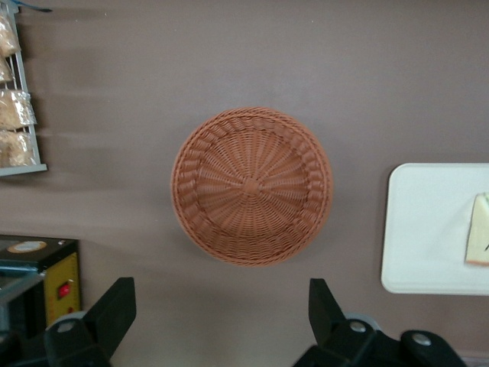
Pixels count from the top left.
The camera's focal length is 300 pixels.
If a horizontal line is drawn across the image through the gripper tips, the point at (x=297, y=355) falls below it.
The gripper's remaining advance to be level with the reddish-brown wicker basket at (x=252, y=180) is 421 millimeters.
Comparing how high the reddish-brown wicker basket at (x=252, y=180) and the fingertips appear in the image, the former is higher.
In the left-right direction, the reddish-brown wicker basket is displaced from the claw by 26 millimeters to the right.
